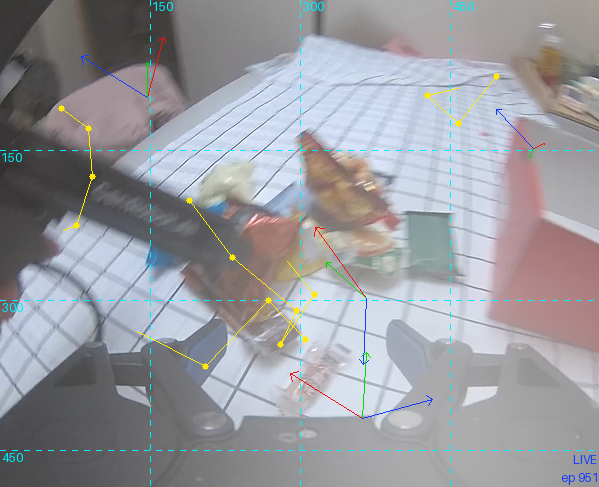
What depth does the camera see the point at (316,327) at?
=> About 25 cm
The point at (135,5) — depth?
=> About 234 cm
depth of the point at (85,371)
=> About 7 cm
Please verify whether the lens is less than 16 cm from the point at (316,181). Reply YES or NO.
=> NO
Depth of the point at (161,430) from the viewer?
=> About 5 cm
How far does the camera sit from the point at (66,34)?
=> About 135 cm
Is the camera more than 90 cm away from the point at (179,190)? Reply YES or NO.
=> NO
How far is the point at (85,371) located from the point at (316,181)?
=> About 24 cm
